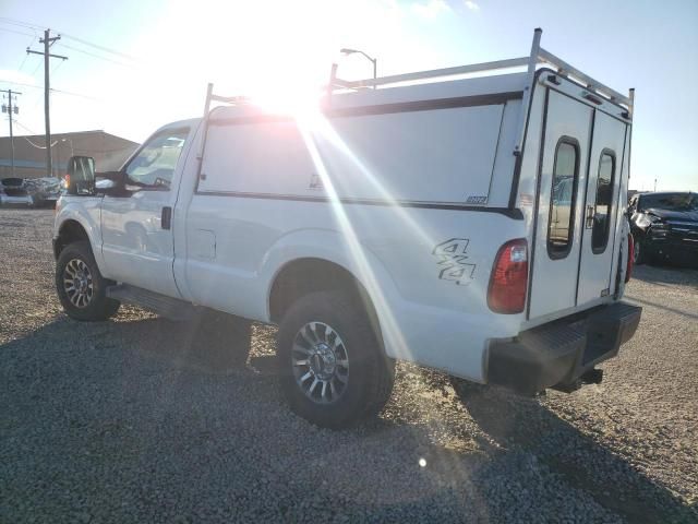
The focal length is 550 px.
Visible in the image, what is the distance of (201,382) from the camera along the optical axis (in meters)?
4.34

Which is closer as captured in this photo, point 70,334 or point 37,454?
point 37,454

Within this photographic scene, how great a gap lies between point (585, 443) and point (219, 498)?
2.36 meters

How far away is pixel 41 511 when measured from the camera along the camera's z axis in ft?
8.56

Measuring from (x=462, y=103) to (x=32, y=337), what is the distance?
15.1 feet

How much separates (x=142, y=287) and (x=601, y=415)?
13.5 ft

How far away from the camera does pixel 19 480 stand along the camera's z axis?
9.37 ft

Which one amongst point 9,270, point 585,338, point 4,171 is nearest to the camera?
point 585,338

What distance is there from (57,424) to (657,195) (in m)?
13.4

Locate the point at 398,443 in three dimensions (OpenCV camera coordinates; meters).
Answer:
(0.31, 1.15, 3.45)

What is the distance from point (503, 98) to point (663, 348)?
14.3ft

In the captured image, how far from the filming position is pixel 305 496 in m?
2.81

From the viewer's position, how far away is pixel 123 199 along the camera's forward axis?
17.1 ft

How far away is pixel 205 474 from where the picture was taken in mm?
2982

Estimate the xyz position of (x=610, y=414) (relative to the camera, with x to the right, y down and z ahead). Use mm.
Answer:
(1965, 1144, 4102)

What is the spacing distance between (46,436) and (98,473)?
66 centimetres

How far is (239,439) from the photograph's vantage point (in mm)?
3412

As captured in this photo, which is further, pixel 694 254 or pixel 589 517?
pixel 694 254

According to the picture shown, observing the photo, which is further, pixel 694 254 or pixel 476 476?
pixel 694 254

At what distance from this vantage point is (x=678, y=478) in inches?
126

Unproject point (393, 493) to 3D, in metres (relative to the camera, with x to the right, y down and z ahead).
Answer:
(0.23, 1.22, 2.87)

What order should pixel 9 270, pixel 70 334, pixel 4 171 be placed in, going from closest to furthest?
pixel 70 334 → pixel 9 270 → pixel 4 171

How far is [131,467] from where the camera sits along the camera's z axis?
301cm
